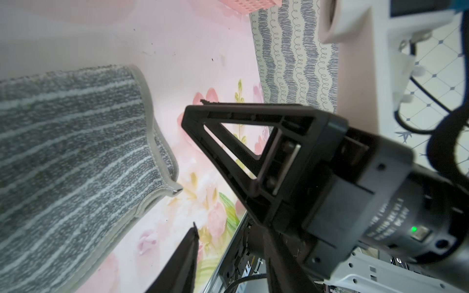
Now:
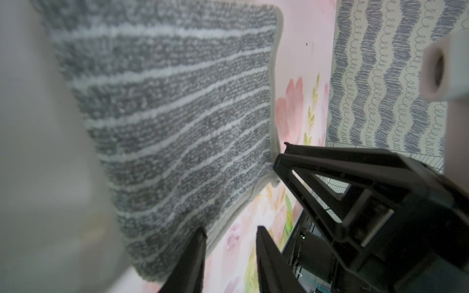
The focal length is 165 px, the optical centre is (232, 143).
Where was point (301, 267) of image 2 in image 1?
[254, 255]
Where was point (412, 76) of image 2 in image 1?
[323, 70]
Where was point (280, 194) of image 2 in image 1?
[209, 194]
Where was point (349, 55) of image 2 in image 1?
[275, 58]
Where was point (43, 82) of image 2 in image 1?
out of view
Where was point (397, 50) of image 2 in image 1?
[308, 50]
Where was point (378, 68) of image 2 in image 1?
[298, 66]
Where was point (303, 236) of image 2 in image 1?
[249, 226]
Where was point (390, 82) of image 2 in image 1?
[310, 77]
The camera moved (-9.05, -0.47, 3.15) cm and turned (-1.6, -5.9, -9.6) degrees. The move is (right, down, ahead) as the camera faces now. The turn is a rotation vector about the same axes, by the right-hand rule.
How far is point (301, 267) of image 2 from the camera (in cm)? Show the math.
Same point in image 1: (254, 255)
Lens distortion: small, but non-square pixels can throw off triangulation
Depth by eye: about 32.1 cm
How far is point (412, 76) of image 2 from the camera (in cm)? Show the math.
Same point in image 1: (323, 70)
Lens distortion: small, but non-square pixels can throw off triangulation
Depth by eye: about 35.9 cm
